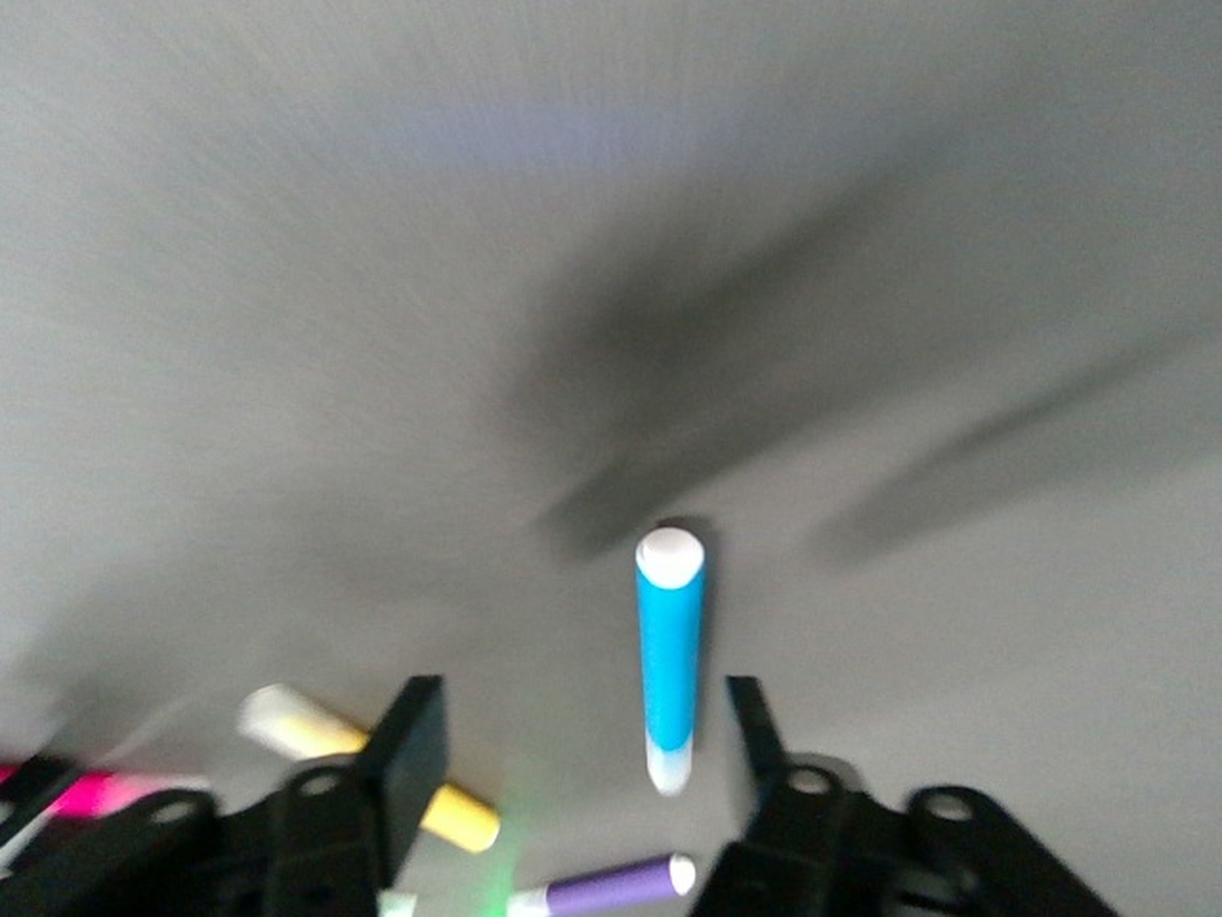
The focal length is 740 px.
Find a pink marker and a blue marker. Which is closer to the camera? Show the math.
Pink marker: at (100, 793), depth ≈ 28.4 cm
Blue marker: at (669, 554), depth ≈ 15.7 cm
Compare the depths: 15.7 < 28.4
Answer: blue marker
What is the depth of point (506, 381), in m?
0.136
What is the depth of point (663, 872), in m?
0.329
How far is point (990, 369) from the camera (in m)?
0.129
